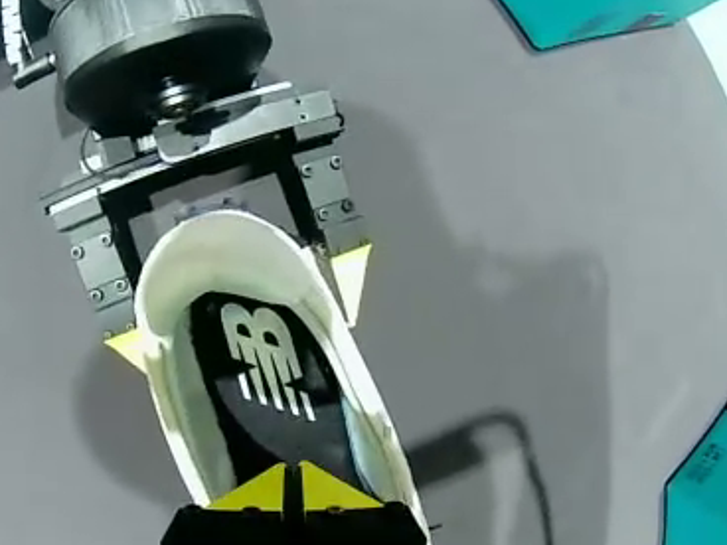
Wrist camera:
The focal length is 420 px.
The distance from the camera to point (350, 279) comes out to 0.190 m.
The z-distance from the camera to point (469, 311) is 0.243 m.
As far as I can tell, point (188, 127) is 0.147 m from the camera.
In the comparison between point (562, 320) and point (18, 374), the closer to the camera is point (18, 374).
From the viewpoint of this photo, point (453, 127) is 0.246 m away.
The Euclidean distance from point (403, 0) to point (469, 311) measures 0.210 m.
The distance from the camera to point (403, 0) comes out to 0.244 m.
